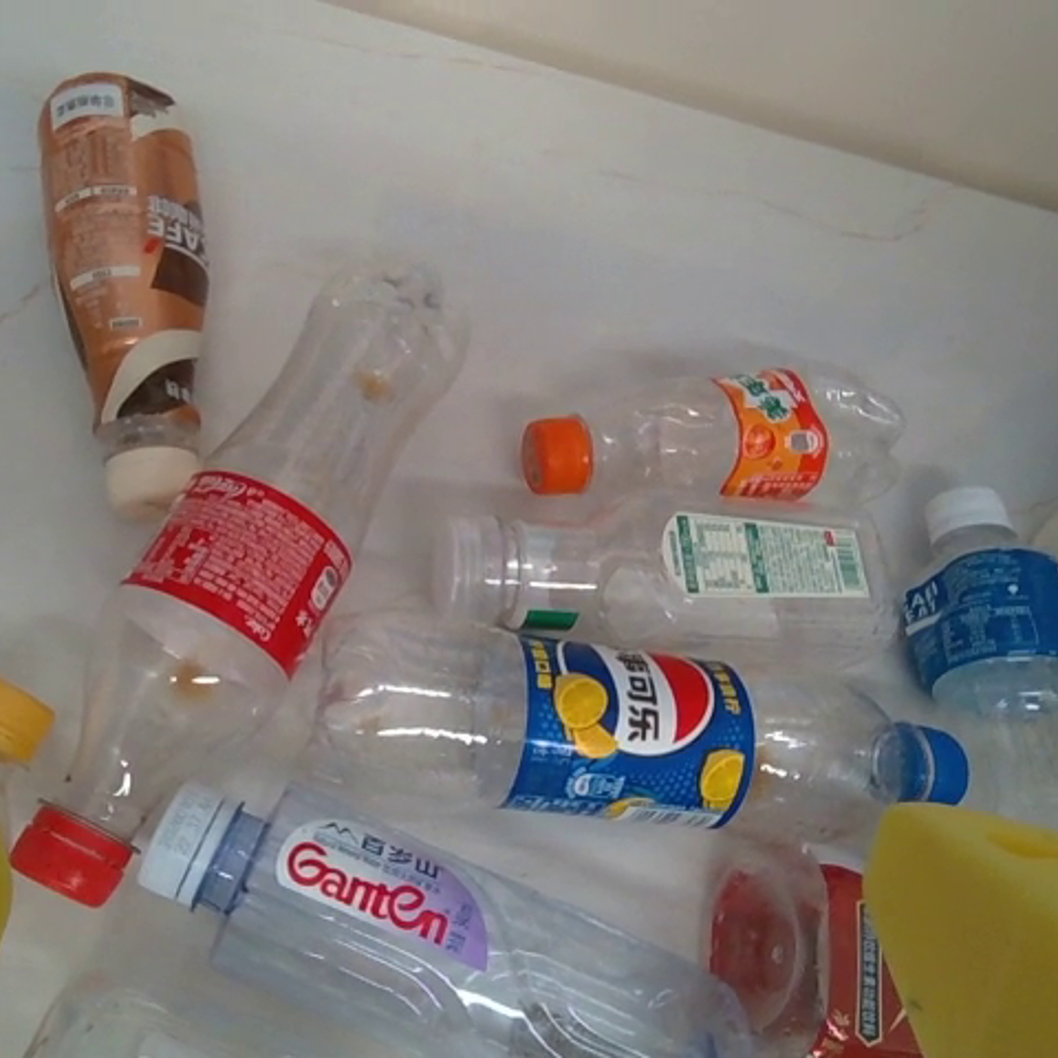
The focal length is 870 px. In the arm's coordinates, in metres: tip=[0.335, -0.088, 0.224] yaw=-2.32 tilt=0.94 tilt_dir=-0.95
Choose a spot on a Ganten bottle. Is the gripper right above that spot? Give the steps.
Ganten bottle: pixel (400, 904)
Going straight down, the gripper lands at: (287, 915)
Error right in the image: about 0.029 m
Error up in the image: about 0.002 m
Image right, in the arm's axes = (cos(yaw), sin(yaw)) = (cos(-2.32), sin(-2.32)) = (-0.681, -0.732)
Image up, in the arm's axes = (-sin(yaw), cos(yaw)) = (0.732, -0.681)
Move = error right * image right + error up * image up = 0.029 * (-0.681, -0.732) + 0.002 * (0.732, -0.681) = (-0.018, -0.023) m
Target = tip + move = (0.335, -0.088) + (-0.018, -0.023) = (0.317, -0.111) m
Distance to move = sqrt((-0.018)^2 + (-0.023)^2) = 0.029 m
Lined up (within 0.02 m)? 0.029 >= 0.02, so no
